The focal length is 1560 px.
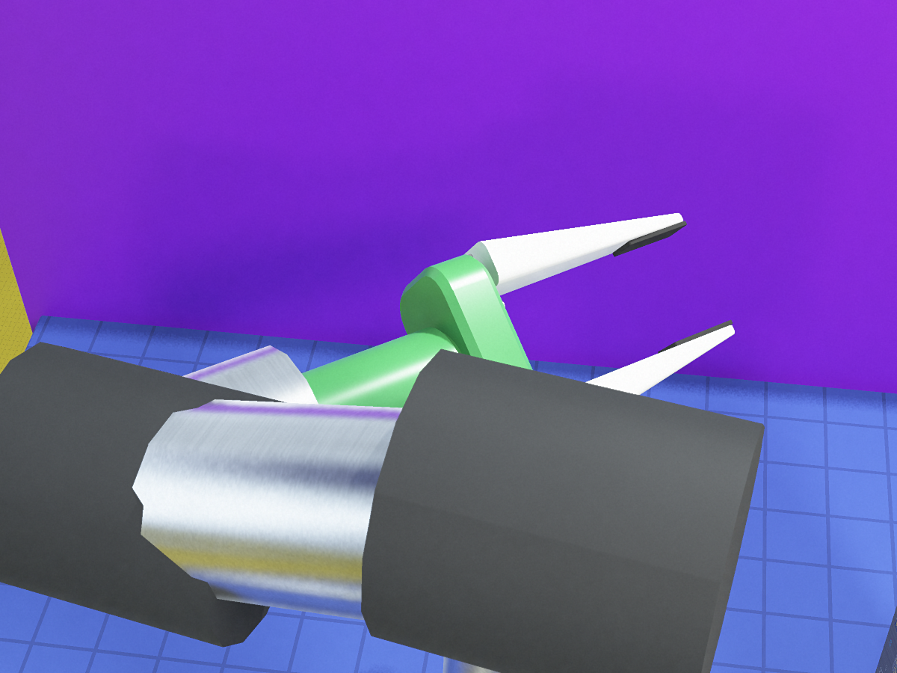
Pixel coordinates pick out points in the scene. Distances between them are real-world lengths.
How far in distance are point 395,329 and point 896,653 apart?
43.5 centimetres

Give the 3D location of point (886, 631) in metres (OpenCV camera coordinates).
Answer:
(0.266, 0.179, 0.947)

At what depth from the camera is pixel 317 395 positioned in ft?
2.094

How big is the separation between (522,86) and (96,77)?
271 mm

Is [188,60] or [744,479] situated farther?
[188,60]

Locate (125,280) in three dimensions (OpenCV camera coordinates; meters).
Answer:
(-0.230, -0.040, 1.113)

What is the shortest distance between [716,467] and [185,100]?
1.992 feet

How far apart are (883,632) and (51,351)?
0.562 metres

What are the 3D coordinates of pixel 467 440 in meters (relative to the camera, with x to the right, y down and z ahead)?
(0.006, 0.032, 0.473)

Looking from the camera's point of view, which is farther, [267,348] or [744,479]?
[267,348]

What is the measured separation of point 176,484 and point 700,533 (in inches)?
7.97

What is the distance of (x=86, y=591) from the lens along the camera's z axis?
59.1cm

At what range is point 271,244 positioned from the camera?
106.6cm

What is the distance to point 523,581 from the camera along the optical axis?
18.25 inches

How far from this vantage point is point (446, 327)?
0.674 m

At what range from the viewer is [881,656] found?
84.3 cm

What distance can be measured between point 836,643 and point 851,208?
0.267 metres

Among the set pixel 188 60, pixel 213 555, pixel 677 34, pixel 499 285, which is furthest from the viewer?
pixel 188 60

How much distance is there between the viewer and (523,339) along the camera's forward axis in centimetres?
109.7

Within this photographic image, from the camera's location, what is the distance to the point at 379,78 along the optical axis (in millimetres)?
951

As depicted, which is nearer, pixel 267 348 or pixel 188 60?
pixel 267 348

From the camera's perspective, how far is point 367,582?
0.481m

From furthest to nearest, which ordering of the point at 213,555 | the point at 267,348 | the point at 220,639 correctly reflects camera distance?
the point at 267,348, the point at 220,639, the point at 213,555
